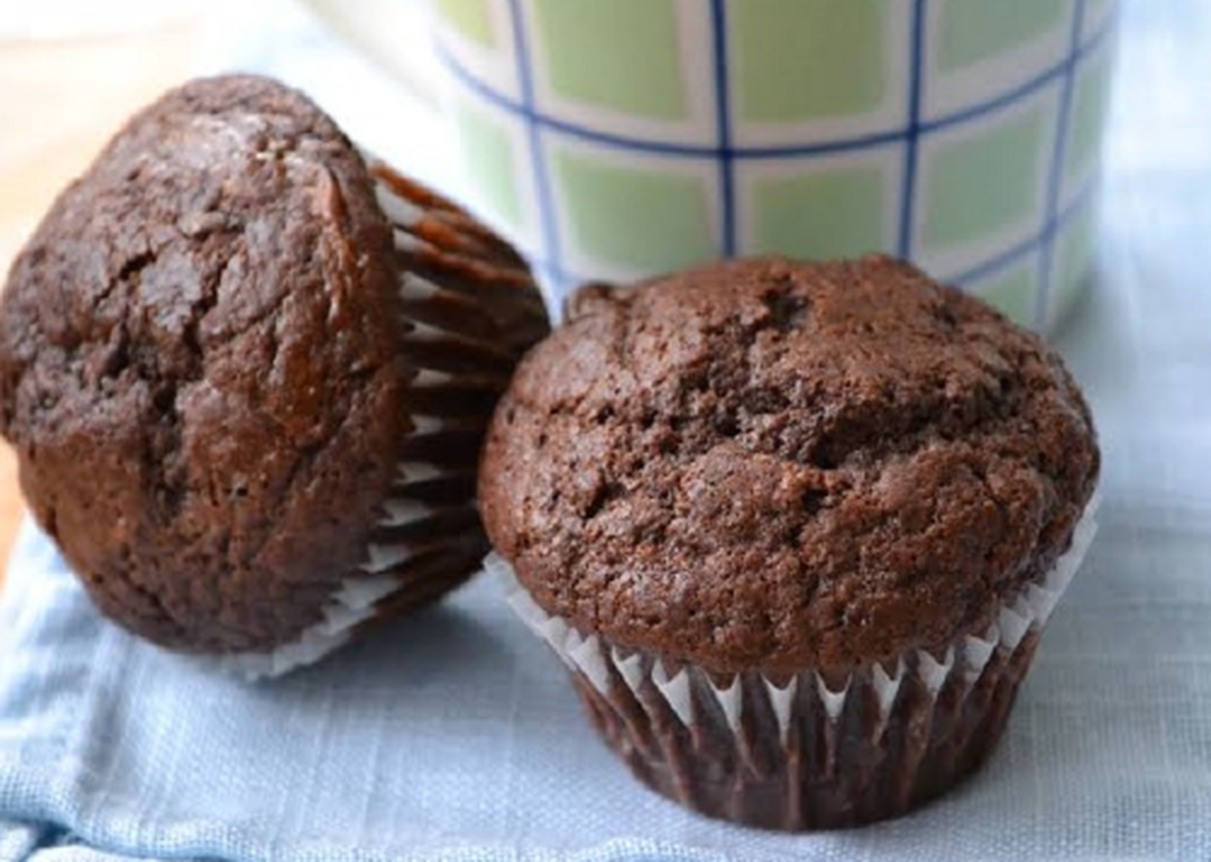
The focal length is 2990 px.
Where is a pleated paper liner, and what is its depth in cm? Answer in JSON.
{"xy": [810, 715], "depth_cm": 36.9}
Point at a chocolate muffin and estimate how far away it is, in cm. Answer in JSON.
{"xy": [790, 529], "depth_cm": 36.0}
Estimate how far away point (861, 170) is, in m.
0.41
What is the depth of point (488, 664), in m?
0.41
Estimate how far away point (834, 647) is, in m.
0.36
